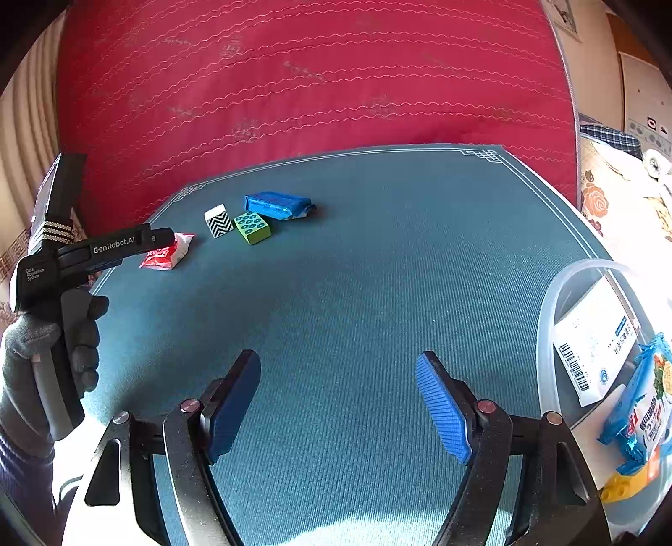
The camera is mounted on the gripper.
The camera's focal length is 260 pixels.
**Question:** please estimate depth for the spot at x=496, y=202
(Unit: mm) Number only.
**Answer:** 275

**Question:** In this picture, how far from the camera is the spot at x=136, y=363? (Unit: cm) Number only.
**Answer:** 18.0

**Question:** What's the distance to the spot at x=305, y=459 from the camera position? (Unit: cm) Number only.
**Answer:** 12.1

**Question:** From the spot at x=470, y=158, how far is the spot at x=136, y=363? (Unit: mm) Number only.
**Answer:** 566

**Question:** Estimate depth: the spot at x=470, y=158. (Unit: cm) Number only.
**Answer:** 38.8

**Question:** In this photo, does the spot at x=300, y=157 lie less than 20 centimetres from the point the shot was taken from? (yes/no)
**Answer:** No

